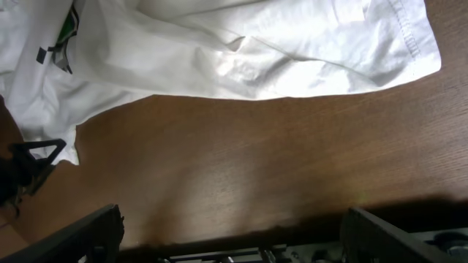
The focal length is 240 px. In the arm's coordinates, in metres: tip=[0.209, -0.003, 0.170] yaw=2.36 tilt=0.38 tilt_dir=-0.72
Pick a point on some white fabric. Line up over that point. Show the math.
White fabric: pixel (239, 50)
Spot straight below the gripper: (297, 93)
Error right in the picture ≈ -0.066 m
Error up in the picture ≈ 0.040 m
Picture right, in the arm's axes = (cos(yaw), sin(yaw)) = (cos(2.36), sin(2.36)) = (-0.710, 0.704)
Picture up, in the arm's axes = (-sin(yaw), cos(yaw)) = (-0.704, -0.710)
Move = error right × picture right + error up × picture up = -0.066 × (-0.710, 0.704) + 0.040 × (-0.704, -0.710) = (0.019, -0.075) m
New position = tip + move = (0.209, -0.003) + (0.019, -0.075) = (0.228, -0.078) m
Length of the move = √(0.019² + (-0.075)²) = 0.077 m
Already lined up (within 0.02 m)? 0.077 ≥ 0.02, so no
